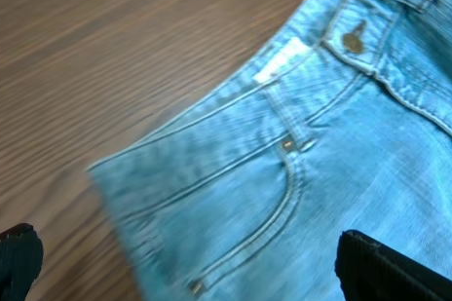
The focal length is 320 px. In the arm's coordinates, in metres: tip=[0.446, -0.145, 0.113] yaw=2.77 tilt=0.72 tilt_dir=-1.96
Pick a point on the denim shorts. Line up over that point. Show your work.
Denim shorts: pixel (340, 140)
Where the gripper would land: (183, 228)
Error right in the image ~ 0.113 m
Error up in the image ~ 0.061 m
Image right, in the arm's axes = (cos(yaw), sin(yaw)) = (cos(2.77), sin(2.77)) = (-0.932, 0.363)
Image up, in the arm's axes = (-sin(yaw), cos(yaw)) = (-0.363, -0.932)
Move = error right * image right + error up * image up = 0.113 * (-0.932, 0.363) + 0.061 * (-0.363, -0.932) = (-0.127, -0.016) m
New position = tip + move = (0.446, -0.145) + (-0.127, -0.016) = (0.319, -0.161) m
Distance to move = sqrt((-0.127)**2 + (-0.016)**2) = 0.128 m
Lined up already (within 0.02 m)? 0.128 >= 0.02, so no
